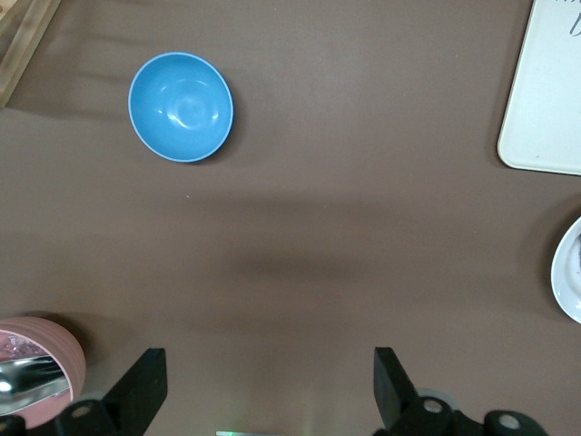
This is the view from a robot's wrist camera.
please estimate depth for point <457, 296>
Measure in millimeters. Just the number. 561
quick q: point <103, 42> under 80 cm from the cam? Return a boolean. true
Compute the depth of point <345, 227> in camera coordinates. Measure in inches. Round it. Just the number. 21
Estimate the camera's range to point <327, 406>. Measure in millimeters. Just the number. 619
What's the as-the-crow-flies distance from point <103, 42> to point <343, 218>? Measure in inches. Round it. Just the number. 16
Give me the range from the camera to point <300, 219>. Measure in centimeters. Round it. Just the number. 53
